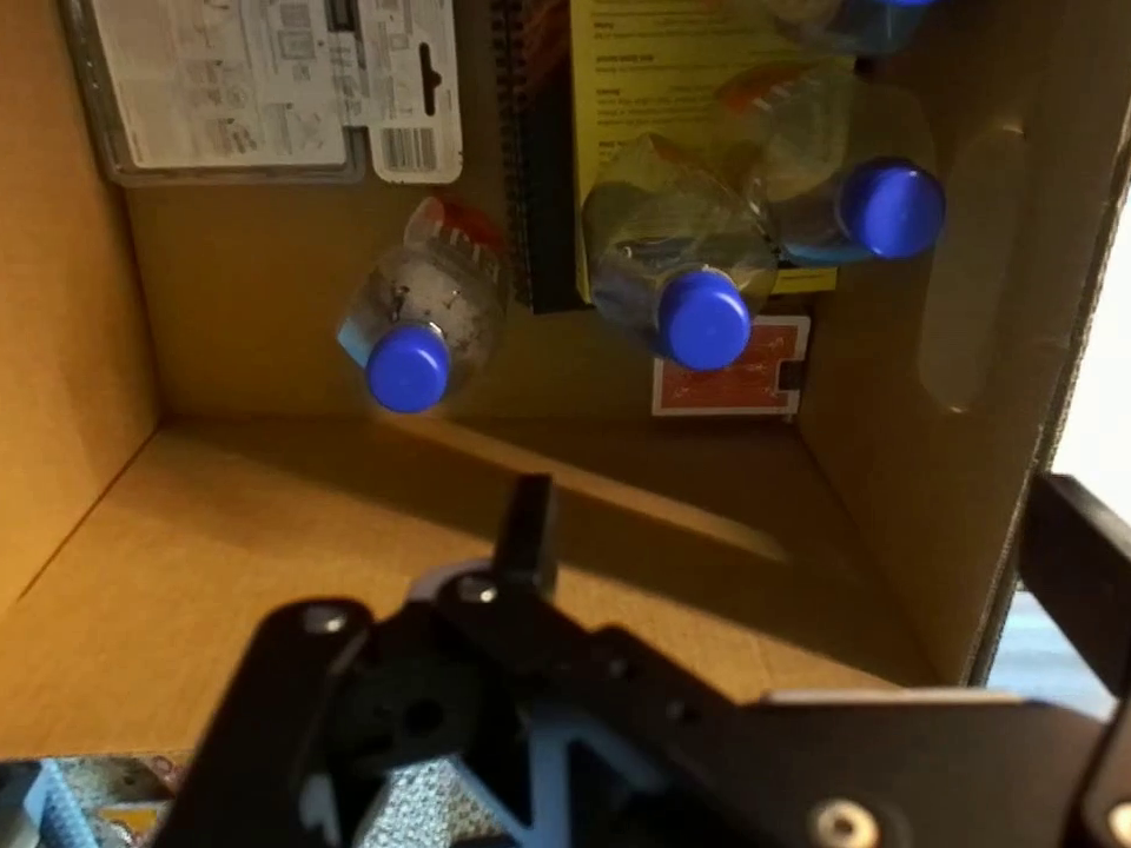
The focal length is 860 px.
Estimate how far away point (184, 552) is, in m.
0.395
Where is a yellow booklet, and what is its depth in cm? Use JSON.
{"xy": [656, 48], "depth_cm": 41.8}
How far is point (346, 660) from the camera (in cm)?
10.1
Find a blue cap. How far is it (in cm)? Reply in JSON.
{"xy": [703, 313], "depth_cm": 28.6}
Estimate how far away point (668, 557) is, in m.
0.403
